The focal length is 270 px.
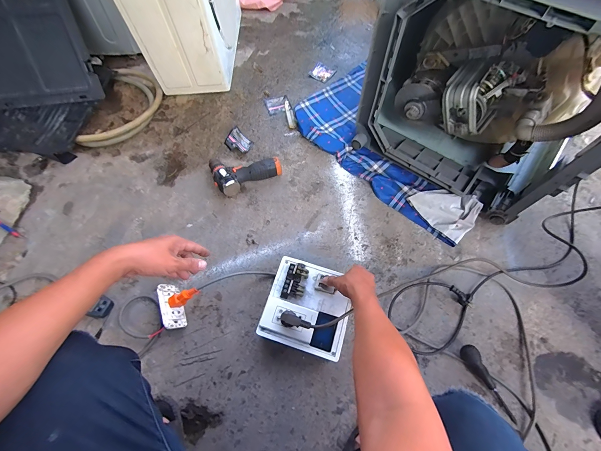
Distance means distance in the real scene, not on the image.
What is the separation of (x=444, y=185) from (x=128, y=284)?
91.4 centimetres

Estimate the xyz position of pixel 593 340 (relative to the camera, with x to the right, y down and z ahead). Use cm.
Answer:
(69.0, 27.2, 62.8)

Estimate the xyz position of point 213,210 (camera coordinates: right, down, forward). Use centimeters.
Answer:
(-26.1, -4.4, 80.1)

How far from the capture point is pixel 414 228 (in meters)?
0.77

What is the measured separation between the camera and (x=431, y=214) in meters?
0.78

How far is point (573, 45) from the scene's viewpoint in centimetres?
56.5

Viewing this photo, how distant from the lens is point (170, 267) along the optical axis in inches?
16.70

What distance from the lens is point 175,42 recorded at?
0.87m

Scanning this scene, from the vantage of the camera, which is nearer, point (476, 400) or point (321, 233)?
point (476, 400)

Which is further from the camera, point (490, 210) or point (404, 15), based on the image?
point (490, 210)

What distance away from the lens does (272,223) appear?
778 mm

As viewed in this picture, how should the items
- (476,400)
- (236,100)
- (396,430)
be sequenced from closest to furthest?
(396,430)
(476,400)
(236,100)

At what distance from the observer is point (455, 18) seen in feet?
2.23

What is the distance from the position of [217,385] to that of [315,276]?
13.11 inches

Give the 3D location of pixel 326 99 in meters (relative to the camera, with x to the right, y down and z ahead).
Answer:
(0.094, -0.457, 0.970)

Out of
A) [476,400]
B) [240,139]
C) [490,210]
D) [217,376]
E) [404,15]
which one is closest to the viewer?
[476,400]

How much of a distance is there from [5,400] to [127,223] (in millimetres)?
591

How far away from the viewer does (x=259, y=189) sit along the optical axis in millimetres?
833

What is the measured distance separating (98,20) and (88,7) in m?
0.06

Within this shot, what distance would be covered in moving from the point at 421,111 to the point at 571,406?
2.552ft

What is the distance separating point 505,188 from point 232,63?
1.06m

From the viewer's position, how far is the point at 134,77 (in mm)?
1085

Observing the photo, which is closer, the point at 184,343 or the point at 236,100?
the point at 184,343
